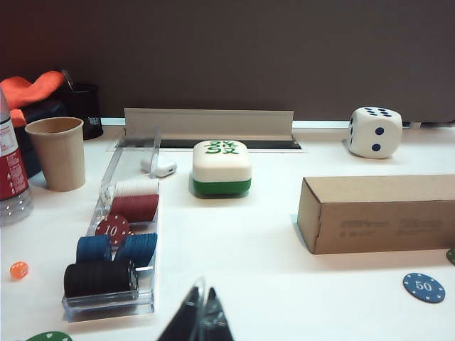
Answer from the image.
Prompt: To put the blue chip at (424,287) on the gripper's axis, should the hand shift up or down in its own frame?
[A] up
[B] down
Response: B

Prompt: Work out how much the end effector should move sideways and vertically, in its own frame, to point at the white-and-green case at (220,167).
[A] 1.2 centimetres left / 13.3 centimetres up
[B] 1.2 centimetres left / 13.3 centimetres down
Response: B

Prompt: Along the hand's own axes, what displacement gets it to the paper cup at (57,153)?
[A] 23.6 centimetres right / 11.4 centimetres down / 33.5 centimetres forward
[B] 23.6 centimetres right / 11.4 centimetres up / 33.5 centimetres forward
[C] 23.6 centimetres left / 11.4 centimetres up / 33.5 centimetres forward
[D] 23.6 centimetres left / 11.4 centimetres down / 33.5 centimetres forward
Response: D

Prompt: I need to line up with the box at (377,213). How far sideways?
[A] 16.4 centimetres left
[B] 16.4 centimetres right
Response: B

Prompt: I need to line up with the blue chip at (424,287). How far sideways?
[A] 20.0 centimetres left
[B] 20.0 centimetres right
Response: B

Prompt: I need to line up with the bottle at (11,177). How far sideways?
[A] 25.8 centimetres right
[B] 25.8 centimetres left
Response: B

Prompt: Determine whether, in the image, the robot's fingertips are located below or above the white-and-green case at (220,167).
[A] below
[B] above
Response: A

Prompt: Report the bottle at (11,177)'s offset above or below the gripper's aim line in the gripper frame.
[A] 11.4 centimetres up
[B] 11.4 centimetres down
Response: B

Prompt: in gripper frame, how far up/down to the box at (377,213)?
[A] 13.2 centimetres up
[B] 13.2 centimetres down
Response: B

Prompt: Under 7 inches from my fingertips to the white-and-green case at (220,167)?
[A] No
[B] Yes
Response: A

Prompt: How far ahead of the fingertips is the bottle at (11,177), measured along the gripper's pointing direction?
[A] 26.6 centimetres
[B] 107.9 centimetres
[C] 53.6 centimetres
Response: A

